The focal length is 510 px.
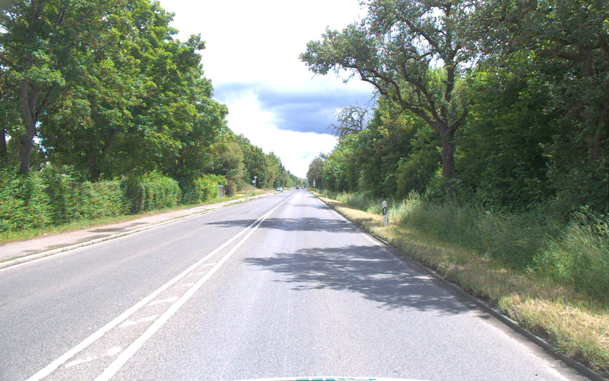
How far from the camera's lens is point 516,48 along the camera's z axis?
27.4ft

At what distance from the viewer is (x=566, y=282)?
8.30 metres

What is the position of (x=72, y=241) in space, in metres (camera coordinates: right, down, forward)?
(-7.26, 1.58, 15.65)

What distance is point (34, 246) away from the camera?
47.1 feet

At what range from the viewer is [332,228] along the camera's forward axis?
66.0ft

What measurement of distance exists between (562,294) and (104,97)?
20.4 meters

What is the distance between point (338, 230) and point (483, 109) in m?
6.77

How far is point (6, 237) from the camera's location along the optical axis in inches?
606

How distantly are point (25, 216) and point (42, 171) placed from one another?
12.7ft

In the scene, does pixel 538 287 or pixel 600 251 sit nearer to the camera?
pixel 538 287

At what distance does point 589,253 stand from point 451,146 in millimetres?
14118

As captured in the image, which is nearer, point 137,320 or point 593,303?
point 137,320

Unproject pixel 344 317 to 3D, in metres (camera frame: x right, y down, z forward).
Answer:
(0.42, 1.48, 6.10)

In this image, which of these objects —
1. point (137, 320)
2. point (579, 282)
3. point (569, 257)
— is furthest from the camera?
point (569, 257)

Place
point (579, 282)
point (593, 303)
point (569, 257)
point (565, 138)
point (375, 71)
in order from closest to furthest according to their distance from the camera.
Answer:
point (593, 303) → point (579, 282) → point (569, 257) → point (565, 138) → point (375, 71)

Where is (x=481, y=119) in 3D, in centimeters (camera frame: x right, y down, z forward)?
(561, -211, 1671)

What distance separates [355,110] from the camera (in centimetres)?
4270

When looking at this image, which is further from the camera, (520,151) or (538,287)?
(520,151)

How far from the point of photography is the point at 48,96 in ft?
66.7

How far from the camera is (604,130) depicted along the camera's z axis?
11.2 m

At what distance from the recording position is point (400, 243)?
41.4 feet

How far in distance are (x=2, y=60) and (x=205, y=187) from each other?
30.6 metres

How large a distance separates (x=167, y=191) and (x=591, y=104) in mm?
31539
